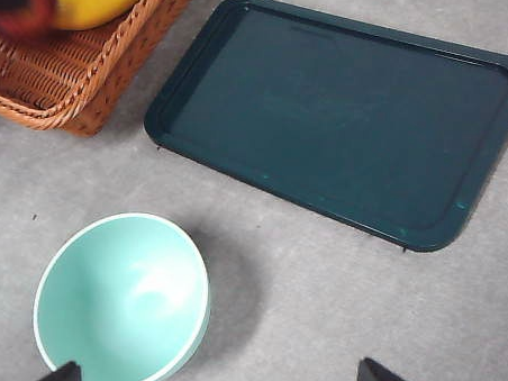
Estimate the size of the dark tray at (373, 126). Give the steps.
Physical size ≈ 26.8 cm
Opposite edges: (192, 45), (491, 165)
Size in the image = √((491 - 192)² + (165 - 45)²) = 322 px
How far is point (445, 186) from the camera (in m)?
0.349
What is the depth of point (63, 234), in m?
0.427
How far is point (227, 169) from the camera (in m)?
0.399
